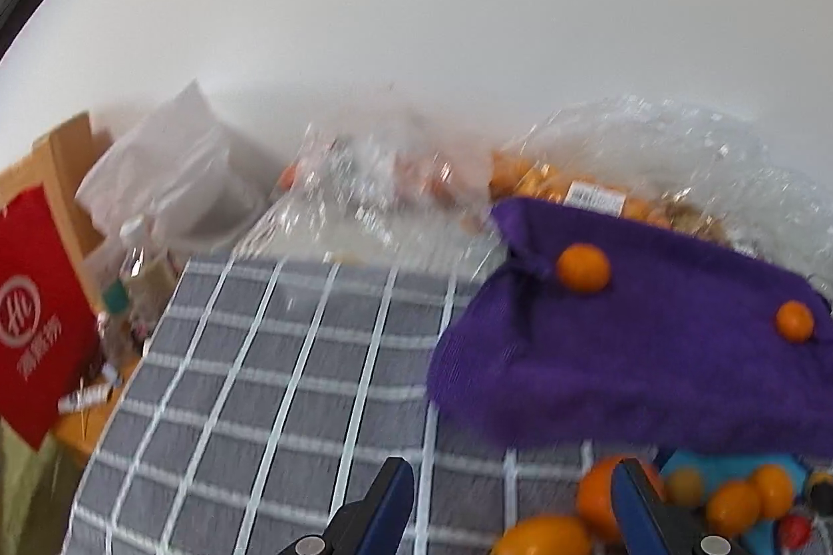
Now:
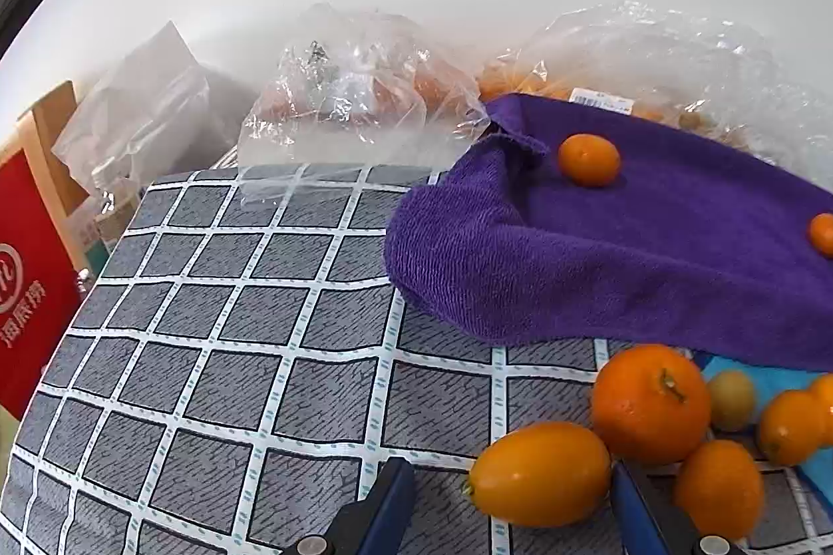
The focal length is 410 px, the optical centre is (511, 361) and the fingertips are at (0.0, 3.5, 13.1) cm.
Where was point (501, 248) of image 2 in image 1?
[513, 383]
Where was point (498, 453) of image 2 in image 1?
[511, 536]
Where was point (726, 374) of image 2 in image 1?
[680, 472]
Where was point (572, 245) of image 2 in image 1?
[566, 381]
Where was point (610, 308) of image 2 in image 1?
[594, 420]
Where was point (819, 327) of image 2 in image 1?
[764, 425]
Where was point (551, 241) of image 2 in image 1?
[550, 377]
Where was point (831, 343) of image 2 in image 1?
[777, 433]
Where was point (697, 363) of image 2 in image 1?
[658, 463]
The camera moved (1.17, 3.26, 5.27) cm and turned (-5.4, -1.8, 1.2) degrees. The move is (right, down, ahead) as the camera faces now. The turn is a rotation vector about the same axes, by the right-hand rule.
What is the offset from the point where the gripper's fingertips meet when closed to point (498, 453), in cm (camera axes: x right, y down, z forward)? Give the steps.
In image 1: (511, 536)
Lens distortion: too large to triangulate
Depth ≈ 11.2 cm
Right of the camera = (x - centre x) · depth / focal length = (498 - 511) · 11.2 / 410 = -0.4 cm
Down from the camera = (y - centre y) · depth / focal length = (453 - 361) · 11.2 / 410 = 2.5 cm
Offset = (right, down, depth) - fingertips = (-0.4, 2.5, 11.2) - (0.0, 3.5, 13.1) = (-0.4, -1.0, -1.9) cm
Between the fingers? maybe
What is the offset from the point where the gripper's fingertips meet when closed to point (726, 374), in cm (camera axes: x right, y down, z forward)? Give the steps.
In image 1: (680, 472)
Lens distortion: too large to triangulate
Depth ≈ 14.8 cm
Right of the camera ≈ 8.6 cm
Down from the camera ≈ 0.6 cm
Offset = (right, down, depth) - fingertips = (8.6, 0.6, 14.8) - (0.0, 3.5, 13.1) = (8.6, -2.9, 1.7) cm
Between the fingers? no
